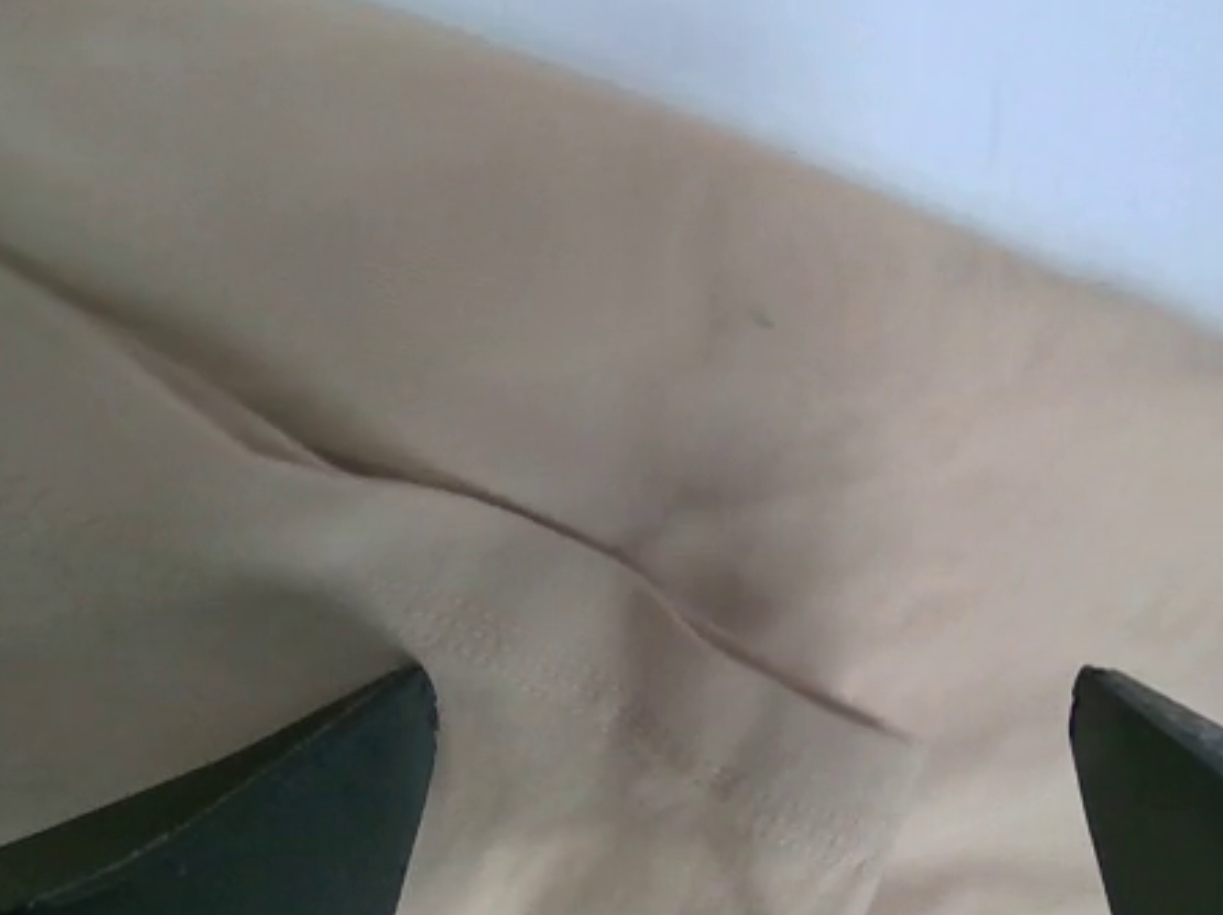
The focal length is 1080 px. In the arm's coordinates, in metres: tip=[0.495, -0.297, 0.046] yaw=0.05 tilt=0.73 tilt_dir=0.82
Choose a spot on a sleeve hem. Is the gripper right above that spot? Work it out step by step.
Sleeve hem: at (699, 729)
Going straight down, the gripper lands at: (661, 622)
Gap right in the picture ≈ 0.006 m
Gap up in the picture ≈ -0.020 m
Picture right, in the arm's axes = (cos(yaw), sin(yaw)) = (cos(0.05), sin(0.05)) = (0.999, 0.050)
Picture up, in the arm's axes = (-sin(yaw), cos(yaw)) = (-0.050, 0.999)
Move = gap right * picture right + gap up * picture up = 0.006 * (0.999, 0.050) + (-0.020) * (-0.050, 0.999) = (0.007, -0.020) m
Goal = tip + move = (0.495, -0.297) + (0.007, -0.020) = (0.502, -0.317) m
Length of the move = sqrt(0.007^2 + (-0.020)^2) = 0.021 m
Lined up (within 0.02 m)? 0.021 >= 0.02, so no
